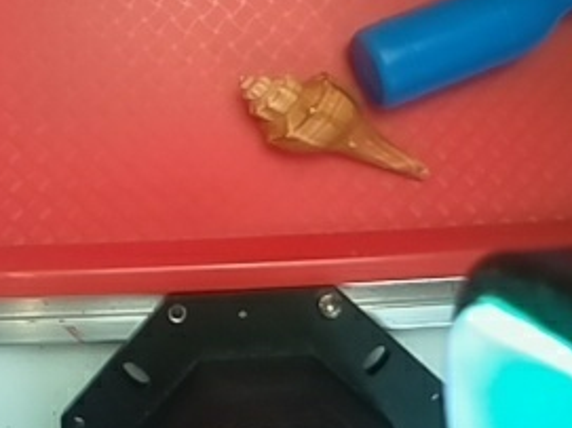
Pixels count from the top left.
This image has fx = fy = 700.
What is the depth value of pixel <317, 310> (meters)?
0.291 m
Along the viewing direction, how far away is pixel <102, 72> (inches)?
11.0 in
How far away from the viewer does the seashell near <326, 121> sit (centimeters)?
27.0 cm
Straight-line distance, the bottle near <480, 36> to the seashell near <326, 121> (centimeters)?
6.7 cm
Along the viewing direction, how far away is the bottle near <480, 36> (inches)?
10.6 in
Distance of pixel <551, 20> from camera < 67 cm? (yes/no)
Yes
